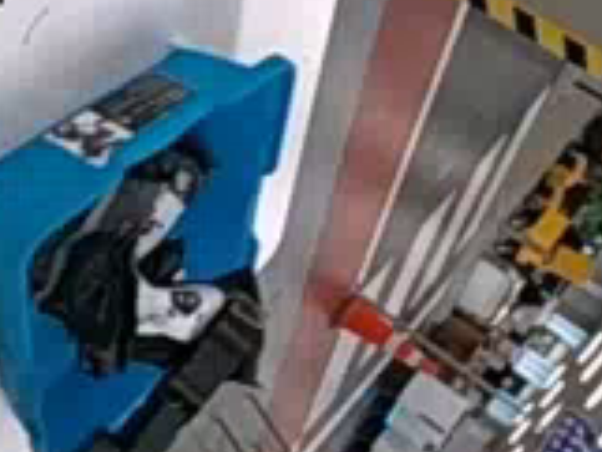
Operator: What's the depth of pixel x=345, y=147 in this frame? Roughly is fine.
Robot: 347cm
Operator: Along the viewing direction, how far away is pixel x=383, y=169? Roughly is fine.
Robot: 412cm
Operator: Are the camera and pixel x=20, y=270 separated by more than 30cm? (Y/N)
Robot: Y
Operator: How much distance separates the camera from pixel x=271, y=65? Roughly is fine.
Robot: 51cm
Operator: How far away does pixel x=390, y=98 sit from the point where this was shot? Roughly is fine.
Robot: 360cm
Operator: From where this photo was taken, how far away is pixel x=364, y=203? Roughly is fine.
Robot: 423cm
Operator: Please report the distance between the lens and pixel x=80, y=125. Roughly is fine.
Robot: 47cm
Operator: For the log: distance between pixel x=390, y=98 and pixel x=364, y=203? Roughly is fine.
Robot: 77cm
